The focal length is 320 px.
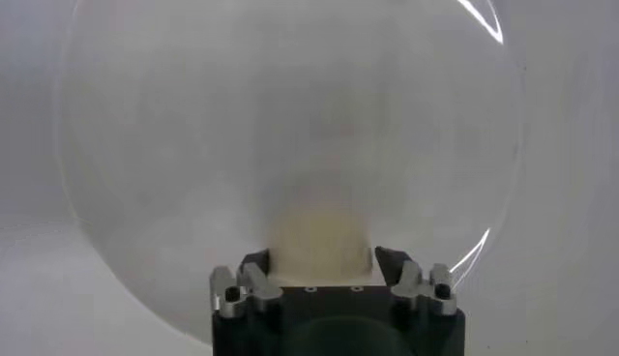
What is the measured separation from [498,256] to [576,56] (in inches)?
7.32

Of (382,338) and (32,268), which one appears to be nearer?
(382,338)

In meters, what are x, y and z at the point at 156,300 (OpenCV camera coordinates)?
(-0.105, 0.078, 0.213)

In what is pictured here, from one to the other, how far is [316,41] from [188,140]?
11.0 centimetres

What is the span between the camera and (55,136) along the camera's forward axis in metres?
0.195

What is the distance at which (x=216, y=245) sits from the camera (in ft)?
0.718

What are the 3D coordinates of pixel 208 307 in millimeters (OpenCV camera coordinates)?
(-72, 86, 222)

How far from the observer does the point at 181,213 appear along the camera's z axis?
21.0 cm

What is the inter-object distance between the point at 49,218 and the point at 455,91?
29.3 cm

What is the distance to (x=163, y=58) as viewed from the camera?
0.647 ft

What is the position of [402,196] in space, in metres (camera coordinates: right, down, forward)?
(0.070, 0.010, 0.246)

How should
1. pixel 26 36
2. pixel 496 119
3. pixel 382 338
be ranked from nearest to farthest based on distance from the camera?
pixel 382 338, pixel 26 36, pixel 496 119

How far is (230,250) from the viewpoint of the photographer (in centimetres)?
22.2

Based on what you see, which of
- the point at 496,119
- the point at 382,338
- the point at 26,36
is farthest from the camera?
the point at 496,119

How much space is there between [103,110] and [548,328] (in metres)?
0.403

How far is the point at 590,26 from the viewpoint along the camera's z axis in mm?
273

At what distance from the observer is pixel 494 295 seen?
0.276 m

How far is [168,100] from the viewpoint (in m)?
0.201

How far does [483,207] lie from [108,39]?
0.291 metres

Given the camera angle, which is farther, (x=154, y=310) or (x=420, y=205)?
(x=420, y=205)

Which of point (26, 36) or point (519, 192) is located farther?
point (519, 192)

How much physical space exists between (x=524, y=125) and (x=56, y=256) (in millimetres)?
363

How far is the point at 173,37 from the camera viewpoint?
197 millimetres
